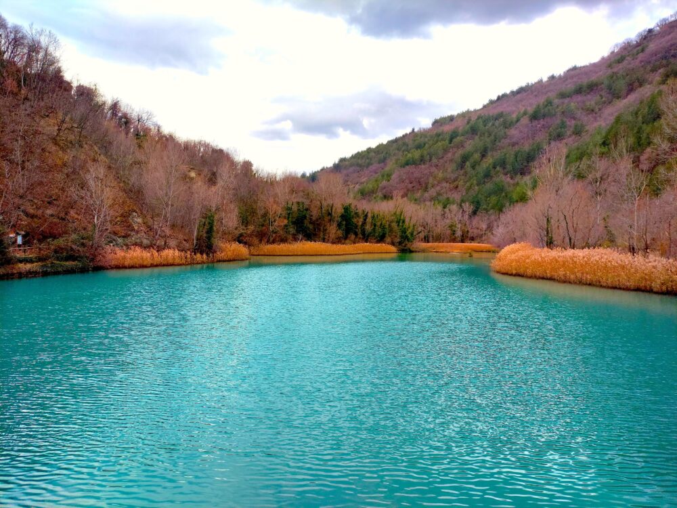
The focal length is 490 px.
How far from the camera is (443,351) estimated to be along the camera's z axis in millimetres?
14391

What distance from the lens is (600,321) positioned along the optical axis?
19.1 m

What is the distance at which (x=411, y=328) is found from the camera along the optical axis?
58.0ft

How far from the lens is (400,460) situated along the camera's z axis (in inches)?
298

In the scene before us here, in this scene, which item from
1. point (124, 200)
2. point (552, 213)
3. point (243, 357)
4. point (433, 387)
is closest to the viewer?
point (433, 387)

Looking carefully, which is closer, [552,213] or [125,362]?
[125,362]

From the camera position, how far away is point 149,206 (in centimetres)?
5222

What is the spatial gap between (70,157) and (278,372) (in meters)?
47.9

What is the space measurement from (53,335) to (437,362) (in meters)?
12.2

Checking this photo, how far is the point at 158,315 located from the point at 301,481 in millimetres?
14352

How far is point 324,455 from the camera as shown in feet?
25.3

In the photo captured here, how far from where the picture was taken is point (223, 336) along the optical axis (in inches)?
632

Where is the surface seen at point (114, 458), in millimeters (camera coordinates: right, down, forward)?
(-3496, 3180, 7566)

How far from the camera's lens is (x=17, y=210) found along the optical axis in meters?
37.5

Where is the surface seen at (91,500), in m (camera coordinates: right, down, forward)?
(-3.23, 3.23, 6.35)

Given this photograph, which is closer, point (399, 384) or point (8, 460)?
point (8, 460)

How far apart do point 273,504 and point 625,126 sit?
78558 mm

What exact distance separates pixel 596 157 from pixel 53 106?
58010 mm

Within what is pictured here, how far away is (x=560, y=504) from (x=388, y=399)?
14.3 feet

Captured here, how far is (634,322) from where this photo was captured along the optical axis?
62.0ft

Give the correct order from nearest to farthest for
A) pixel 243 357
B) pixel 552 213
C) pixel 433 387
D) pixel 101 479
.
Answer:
1. pixel 101 479
2. pixel 433 387
3. pixel 243 357
4. pixel 552 213

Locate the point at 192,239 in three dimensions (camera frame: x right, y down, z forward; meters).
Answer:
(-15.10, -1.51, 50.25)

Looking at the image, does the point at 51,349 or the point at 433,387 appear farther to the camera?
the point at 51,349
